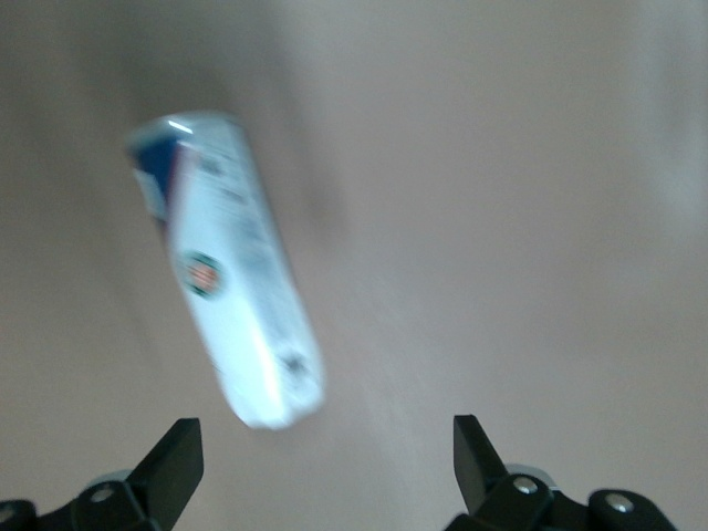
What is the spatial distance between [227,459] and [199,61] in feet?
1.063

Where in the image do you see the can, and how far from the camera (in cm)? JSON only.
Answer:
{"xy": [227, 266], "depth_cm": 28.7}

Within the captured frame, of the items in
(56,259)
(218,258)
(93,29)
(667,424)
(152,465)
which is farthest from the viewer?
(667,424)

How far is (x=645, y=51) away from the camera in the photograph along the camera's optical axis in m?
0.353

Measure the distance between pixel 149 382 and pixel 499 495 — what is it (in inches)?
12.80

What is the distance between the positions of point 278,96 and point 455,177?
0.507 feet

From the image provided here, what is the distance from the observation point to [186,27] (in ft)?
1.033

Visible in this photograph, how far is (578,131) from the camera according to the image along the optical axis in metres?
0.357

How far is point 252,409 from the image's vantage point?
308mm

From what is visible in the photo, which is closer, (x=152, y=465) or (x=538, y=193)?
(x=152, y=465)

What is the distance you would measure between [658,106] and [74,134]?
472 mm

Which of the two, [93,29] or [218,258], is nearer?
[218,258]

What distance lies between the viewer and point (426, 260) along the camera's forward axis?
0.360 metres

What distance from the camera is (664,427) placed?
15.98 inches

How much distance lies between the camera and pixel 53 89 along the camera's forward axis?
1.021 ft

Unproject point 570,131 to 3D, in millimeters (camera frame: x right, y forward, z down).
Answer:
(179, 356, -114)

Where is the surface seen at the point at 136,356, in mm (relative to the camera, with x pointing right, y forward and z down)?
(-179, 347, 73)

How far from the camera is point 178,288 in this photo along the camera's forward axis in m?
0.341
